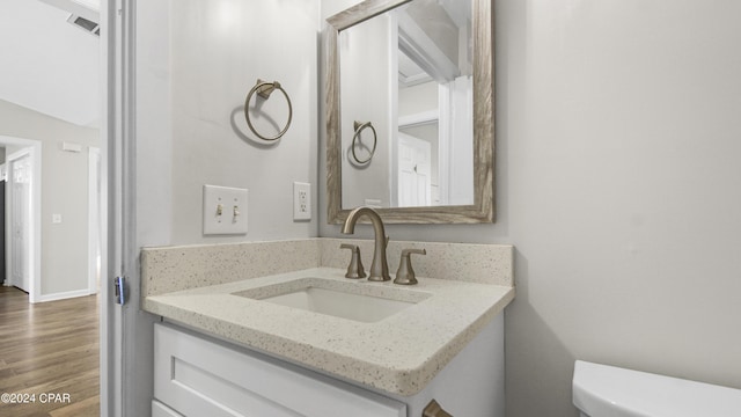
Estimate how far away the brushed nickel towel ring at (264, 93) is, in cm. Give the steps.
Opposite edges: (268, 81), (268, 142)
True span ≈ 18.6 cm
Span in pixels = 142 − 81 = 61 px
Focal length ≈ 340 px
Depth = focal length × true span ÷ span in pixels = 340 × 18.6 ÷ 61 = 103.7 cm
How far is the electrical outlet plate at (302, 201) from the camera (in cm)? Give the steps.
Opposite edges: (302, 182), (302, 221)
True span ≈ 13.5 cm
Span in pixels = 221 − 182 = 39 px
Depth = focal length × true span ÷ span in pixels = 340 × 13.5 ÷ 39 = 117.7 cm
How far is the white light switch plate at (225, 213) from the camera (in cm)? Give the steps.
Opposite edges: (225, 186), (225, 235)
True span ≈ 13.4 cm
Span in pixels = 235 − 186 = 49 px
Depth = focal length × true span ÷ span in pixels = 340 × 13.4 ÷ 49 = 93.0 cm
